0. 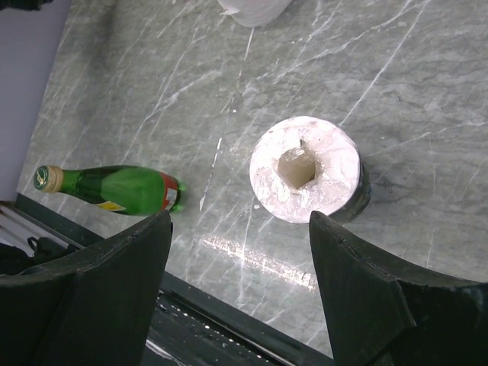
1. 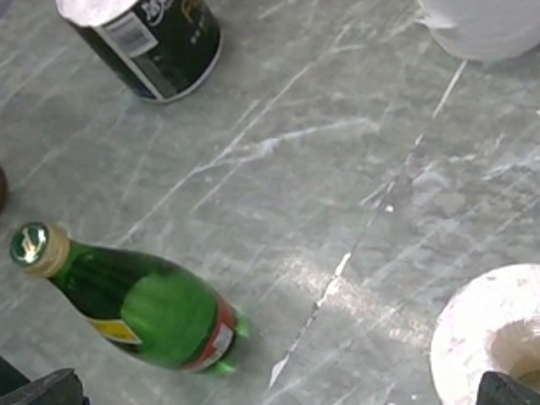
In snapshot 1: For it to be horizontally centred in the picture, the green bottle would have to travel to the right.
